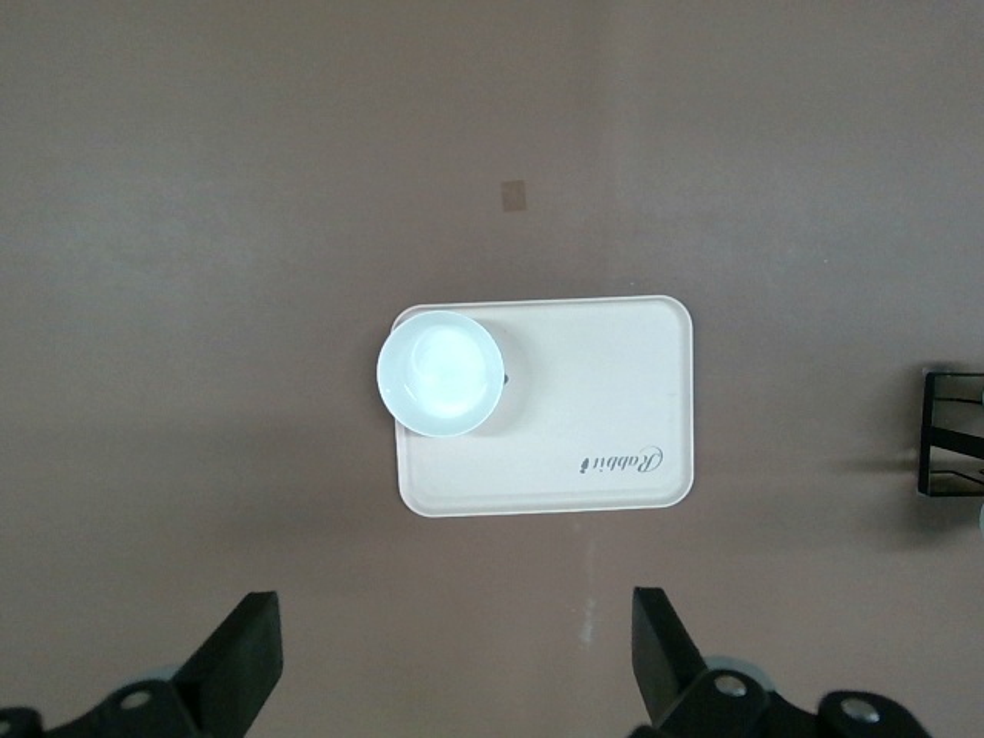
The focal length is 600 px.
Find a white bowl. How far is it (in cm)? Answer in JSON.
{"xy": [438, 369], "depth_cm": 59.5}
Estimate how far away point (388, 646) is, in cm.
64.0
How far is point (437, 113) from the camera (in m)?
0.588
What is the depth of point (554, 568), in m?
0.633
